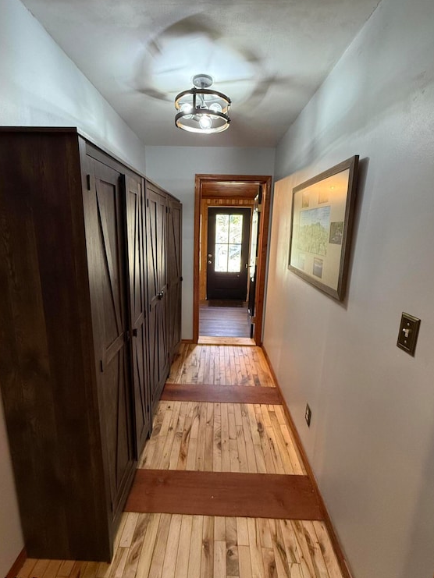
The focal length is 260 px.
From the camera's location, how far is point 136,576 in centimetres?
123

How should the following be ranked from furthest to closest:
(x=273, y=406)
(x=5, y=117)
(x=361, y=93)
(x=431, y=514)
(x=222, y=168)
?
(x=222, y=168)
(x=273, y=406)
(x=361, y=93)
(x=5, y=117)
(x=431, y=514)

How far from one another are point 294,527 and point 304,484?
0.27m

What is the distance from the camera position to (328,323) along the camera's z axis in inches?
61.4

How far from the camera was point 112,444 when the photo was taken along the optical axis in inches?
50.5

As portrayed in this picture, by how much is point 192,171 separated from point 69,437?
119 inches

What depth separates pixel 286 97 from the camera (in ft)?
6.51

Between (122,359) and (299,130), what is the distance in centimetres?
227

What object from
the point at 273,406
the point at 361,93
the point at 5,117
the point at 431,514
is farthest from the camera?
the point at 273,406

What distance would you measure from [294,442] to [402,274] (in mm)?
1627

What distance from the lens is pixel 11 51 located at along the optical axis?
1.07m

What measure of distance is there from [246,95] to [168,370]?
255 centimetres

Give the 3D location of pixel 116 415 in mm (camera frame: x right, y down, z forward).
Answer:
(-514, 643, 1349)

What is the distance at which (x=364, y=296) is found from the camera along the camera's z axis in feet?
3.94

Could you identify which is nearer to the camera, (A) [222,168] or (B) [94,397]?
(B) [94,397]

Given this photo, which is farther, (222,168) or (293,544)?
(222,168)

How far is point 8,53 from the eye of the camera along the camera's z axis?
3.46ft

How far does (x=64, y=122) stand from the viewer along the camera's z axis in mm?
1479

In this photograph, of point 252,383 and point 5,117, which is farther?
point 252,383

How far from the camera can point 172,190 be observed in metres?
3.30

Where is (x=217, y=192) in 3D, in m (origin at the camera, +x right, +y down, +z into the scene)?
(0.00, -1.81, 4.88)

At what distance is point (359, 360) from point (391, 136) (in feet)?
3.08

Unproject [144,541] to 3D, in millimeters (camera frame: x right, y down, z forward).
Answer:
(-375, 1287, 1366)
